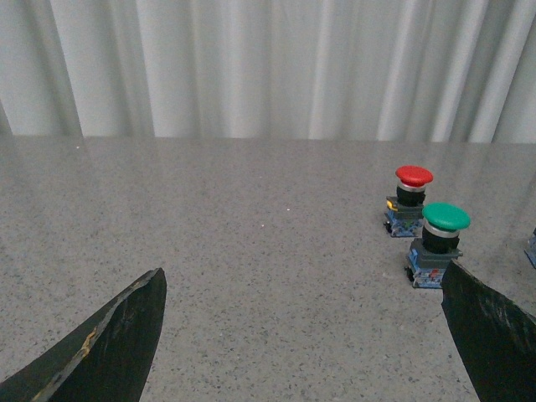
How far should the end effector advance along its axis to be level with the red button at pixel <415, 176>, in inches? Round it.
9 in
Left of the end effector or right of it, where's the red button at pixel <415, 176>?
Right
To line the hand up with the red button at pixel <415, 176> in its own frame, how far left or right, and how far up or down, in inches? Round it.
6 in to the right; 3 in down
